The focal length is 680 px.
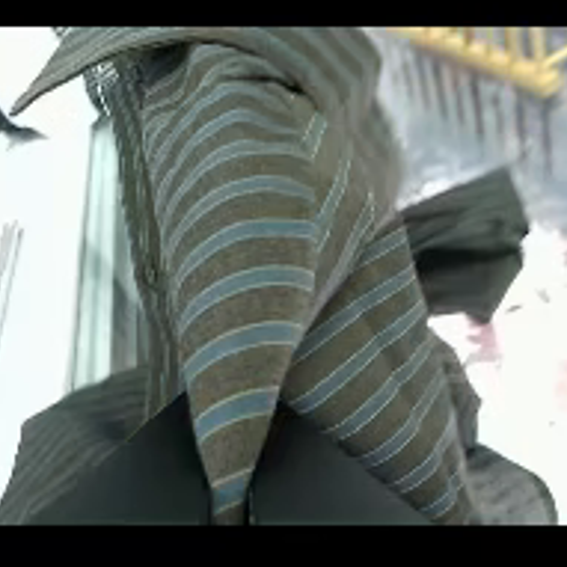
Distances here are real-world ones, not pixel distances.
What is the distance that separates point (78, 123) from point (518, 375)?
0.843 meters

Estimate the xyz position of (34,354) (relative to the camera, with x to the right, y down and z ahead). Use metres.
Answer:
(-0.251, 0.072, 0.664)

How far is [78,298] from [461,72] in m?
0.516

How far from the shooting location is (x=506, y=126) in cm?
70.5

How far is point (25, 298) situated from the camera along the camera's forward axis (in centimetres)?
74.3

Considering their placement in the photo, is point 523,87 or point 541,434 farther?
point 523,87

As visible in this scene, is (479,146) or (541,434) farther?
(479,146)

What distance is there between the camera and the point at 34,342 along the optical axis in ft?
2.230

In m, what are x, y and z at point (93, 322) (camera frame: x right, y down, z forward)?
(-0.195, 0.039, 0.685)

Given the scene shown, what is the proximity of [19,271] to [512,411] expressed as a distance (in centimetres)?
57.2

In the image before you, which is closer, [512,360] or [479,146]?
[512,360]

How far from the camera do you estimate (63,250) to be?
804 mm

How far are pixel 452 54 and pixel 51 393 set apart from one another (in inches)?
24.81

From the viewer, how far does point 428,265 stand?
23.50 inches

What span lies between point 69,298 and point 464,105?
0.481 m

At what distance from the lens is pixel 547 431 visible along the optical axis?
44.1cm

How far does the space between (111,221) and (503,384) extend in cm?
52.2

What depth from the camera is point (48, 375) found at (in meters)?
0.636

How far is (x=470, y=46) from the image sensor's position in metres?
0.876

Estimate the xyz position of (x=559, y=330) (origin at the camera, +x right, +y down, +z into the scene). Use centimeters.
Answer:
(19.3, 3.4, 49.8)

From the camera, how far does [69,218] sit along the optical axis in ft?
2.836
